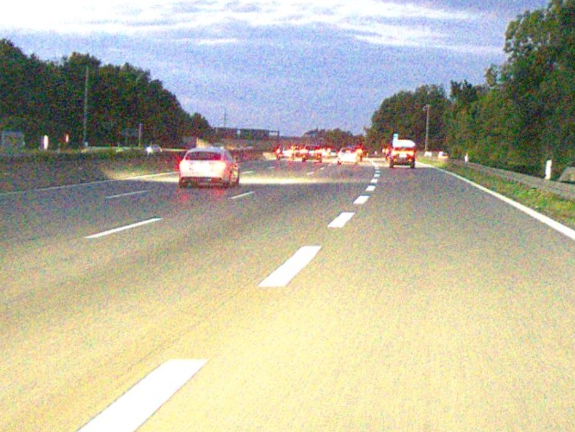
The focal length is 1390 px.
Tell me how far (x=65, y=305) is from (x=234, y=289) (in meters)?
2.09

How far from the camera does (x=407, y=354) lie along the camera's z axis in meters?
10.5

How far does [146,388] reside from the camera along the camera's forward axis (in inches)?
363

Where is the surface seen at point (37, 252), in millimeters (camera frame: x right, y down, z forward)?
(-3594, 491, 20952)

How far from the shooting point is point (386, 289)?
50.7 ft

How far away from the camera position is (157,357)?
34.2 feet

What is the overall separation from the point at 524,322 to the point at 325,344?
2.31 metres

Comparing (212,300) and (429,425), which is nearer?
(429,425)

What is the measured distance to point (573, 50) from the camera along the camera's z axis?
55985 millimetres

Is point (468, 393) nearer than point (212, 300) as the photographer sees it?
Yes

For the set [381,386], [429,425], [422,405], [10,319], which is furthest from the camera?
[10,319]

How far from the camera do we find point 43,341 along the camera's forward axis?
37.8 ft

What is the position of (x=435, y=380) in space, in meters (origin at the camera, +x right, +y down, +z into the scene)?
(0.99, 1.05, 9.34)

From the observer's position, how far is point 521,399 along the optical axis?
8.67m

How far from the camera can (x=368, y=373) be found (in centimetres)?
964

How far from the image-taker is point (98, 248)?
2181 cm

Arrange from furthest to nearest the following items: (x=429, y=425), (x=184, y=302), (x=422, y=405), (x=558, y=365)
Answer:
(x=184, y=302) > (x=558, y=365) > (x=422, y=405) > (x=429, y=425)

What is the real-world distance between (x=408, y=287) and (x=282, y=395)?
673 centimetres

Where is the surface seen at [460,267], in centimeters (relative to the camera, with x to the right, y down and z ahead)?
(227, 65, 1821)

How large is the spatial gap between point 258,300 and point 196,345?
322 centimetres

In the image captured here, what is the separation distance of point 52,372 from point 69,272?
7.83 metres

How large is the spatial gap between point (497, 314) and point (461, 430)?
5472 millimetres

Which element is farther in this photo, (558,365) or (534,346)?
(534,346)
